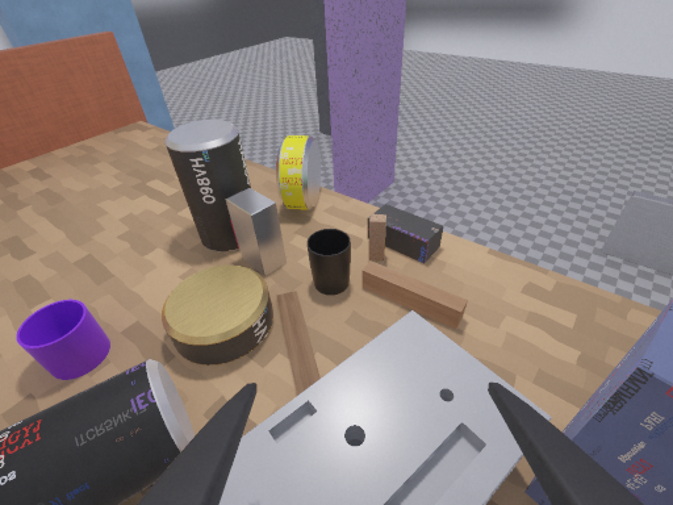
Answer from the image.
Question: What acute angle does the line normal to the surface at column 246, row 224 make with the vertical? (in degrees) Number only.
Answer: 89

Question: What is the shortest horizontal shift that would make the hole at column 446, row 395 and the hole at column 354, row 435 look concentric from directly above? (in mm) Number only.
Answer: 53

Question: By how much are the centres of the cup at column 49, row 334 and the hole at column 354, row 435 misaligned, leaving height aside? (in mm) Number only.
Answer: 241

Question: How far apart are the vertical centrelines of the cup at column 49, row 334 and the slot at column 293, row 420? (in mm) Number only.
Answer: 210

